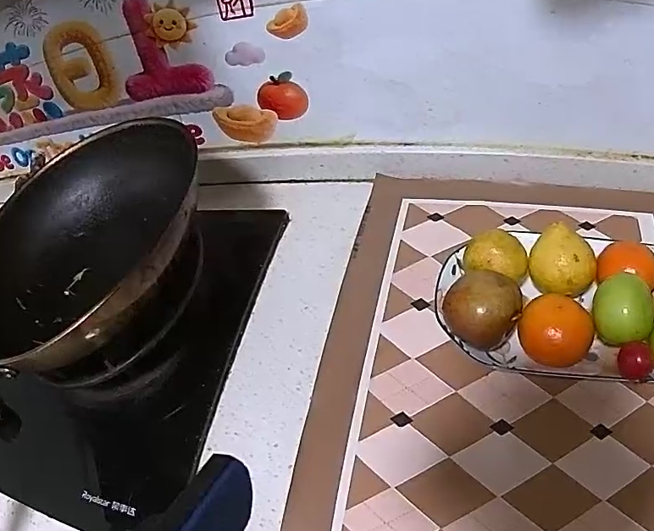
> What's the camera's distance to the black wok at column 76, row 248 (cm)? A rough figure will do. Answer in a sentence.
Measured from the camera, the black wok at column 76, row 248 is 56 centimeters away.
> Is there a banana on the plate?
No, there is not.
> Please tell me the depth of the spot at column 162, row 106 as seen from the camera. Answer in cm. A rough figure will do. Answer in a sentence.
The picture puts the spot at column 162, row 106 at a depth of 63 centimeters.
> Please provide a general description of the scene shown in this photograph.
The photograph shows a countertop with a dark pan resting tilted on a black cooktop at the left. To the right, a plate of assorted fruit sits on a brown and pale diamond-patterned mat. The wall behind the counter is decorated with colorful cartoon-style stickers.
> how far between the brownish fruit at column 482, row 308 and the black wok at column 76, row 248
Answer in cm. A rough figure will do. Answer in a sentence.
A straight line from the brownish fruit at column 482, row 308 to the black wok at column 76, row 248 would be 46 centimeters long.
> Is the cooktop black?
Yes, the cooktop is black.
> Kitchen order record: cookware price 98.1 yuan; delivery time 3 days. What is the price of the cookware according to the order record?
The price of the cookware is 98.1 yuan.
